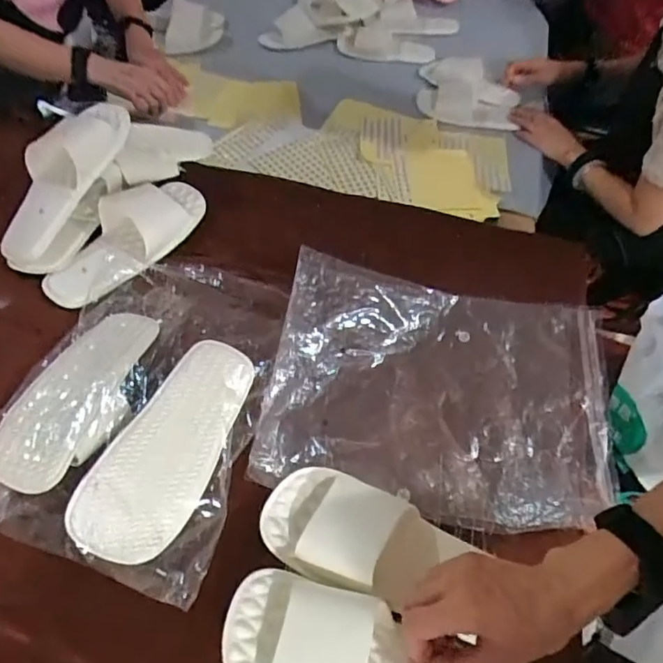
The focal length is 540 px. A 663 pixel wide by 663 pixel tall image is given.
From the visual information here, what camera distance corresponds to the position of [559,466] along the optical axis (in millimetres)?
573

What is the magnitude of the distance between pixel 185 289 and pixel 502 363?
40.4 cm

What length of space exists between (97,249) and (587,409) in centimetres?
67.2

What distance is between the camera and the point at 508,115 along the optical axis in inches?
45.10

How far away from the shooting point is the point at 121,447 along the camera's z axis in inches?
20.34

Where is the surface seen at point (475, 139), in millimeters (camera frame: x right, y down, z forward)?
(299, -399, 1121)

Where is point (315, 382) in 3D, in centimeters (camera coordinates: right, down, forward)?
(-1.8, 5.7, 61.1)

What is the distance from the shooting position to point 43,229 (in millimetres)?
738

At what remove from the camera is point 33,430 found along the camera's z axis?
53.0 centimetres

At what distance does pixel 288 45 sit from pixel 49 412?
126.3 cm

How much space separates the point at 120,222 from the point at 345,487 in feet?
1.57

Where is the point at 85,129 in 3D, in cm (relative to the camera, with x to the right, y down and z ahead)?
(-33.2, -27.2, 72.8)

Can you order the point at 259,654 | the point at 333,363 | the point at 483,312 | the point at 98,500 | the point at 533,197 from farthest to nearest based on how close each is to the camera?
the point at 533,197
the point at 483,312
the point at 333,363
the point at 98,500
the point at 259,654

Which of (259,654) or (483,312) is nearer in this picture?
(259,654)

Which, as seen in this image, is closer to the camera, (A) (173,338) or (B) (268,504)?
(B) (268,504)

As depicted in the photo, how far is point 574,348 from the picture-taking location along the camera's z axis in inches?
26.20

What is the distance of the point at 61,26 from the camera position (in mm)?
1386

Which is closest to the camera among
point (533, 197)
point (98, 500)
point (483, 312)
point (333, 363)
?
point (98, 500)

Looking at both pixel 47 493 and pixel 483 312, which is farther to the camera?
pixel 483 312

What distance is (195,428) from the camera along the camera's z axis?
0.54m

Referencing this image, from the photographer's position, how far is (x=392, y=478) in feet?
1.86

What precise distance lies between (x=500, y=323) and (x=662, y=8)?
1.17 metres

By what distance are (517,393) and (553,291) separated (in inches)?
22.63
